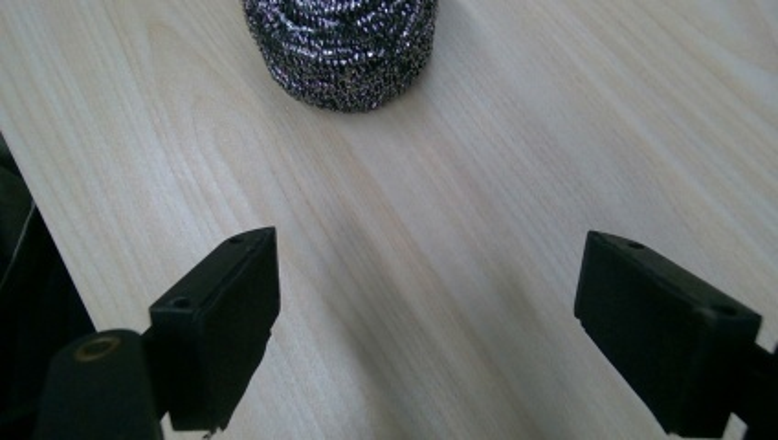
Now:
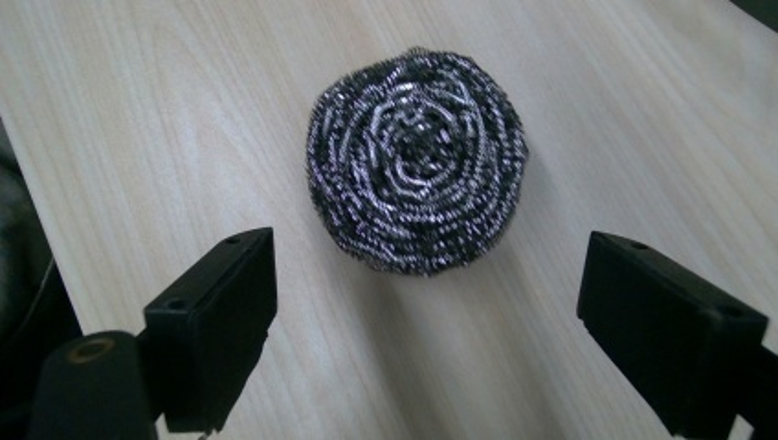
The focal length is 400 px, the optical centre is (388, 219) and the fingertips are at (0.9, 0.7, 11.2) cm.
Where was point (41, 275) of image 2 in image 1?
[12, 247]
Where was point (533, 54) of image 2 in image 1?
out of view
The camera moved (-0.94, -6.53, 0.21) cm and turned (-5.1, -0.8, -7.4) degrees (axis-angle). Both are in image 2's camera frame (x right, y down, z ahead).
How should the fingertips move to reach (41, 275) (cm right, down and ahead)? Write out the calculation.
Same point in image 1: (12, 247)
Lens distortion: small
With the camera's turn undone = (12, 247) rotated by (5.1, 0.8, 7.4) degrees = (23, 164)
Disparity in y = 164 - 275 = -111 px
Pixels from centre = 164 - 219 = -55 px
Depth = (focal length * move down - pixels from centre * move ahead) / disparity = (400 * (-6.53) - (-55) * 0.21) / (-111) = (-2612 - (-11.55)) / (-111) = -2600.45 / (-111) = 23.4 cm
Right of the camera ~ -20.5 cm
Down from the camera ~ 3.3 cm
Offset = (right, down, depth) - fingertips = (-20.5, 3.3, 23.4) - (0.9, 0.7, 11.2) = (-21.4, 2.6, 12.2) cm
Is that point where the fingertips would close? no
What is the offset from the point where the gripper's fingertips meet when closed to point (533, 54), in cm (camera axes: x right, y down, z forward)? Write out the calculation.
Same point in image 1: out of view, so can't triangulate
Estimated depth ~ 13.5 cm
Right of the camera = (x - centre x) * depth / focal length = (533 - 388) * 13.5 / 400 = 4.9 cm
Down from the camera = (y - centre y) * depth / focal length = (54 - 219) * 13.5 / 400 = -5.6 cm
Offset = (right, down, depth) - fingertips = (4.9, -5.6, 13.5) - (0.9, 0.7, 11.2) = (4.0, -6.3, 2.3) cm
Is that point where the fingertips would close? no
